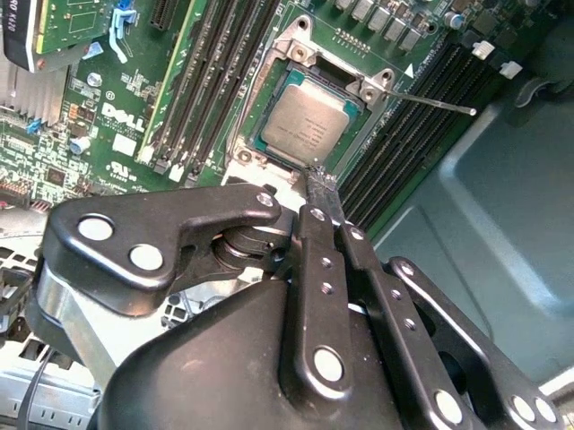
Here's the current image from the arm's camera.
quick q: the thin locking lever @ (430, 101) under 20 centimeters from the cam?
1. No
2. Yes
2.
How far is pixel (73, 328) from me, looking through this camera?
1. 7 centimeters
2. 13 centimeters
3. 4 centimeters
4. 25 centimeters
1.
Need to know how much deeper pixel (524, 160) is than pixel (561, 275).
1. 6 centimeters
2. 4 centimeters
2.
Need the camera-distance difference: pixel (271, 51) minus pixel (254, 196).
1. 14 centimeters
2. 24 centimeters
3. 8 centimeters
3.
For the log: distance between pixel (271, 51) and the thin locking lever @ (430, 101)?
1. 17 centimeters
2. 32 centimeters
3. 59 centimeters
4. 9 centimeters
4.
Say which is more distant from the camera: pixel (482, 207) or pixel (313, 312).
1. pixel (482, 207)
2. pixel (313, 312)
1.
